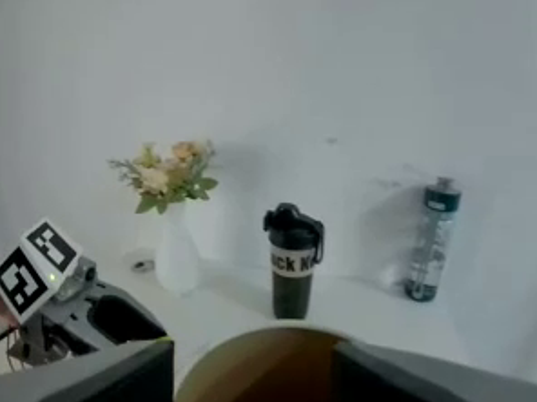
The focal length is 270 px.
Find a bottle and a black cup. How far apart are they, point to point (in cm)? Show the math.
Bottle: pixel (441, 200), depth ~ 44.9 cm
Black cup: pixel (296, 238), depth ~ 42.6 cm
Offset across the image ~ 29.0 cm
Depth offset = 44.9 - 42.6 = 2.3 cm
Distance = sqrt(offset across the image**2 + depth offset**2) = sqrt(29.0**2 + 2.3**2) = 29.1 cm
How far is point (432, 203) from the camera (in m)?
0.46
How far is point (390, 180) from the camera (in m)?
0.53
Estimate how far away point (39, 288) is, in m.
0.21
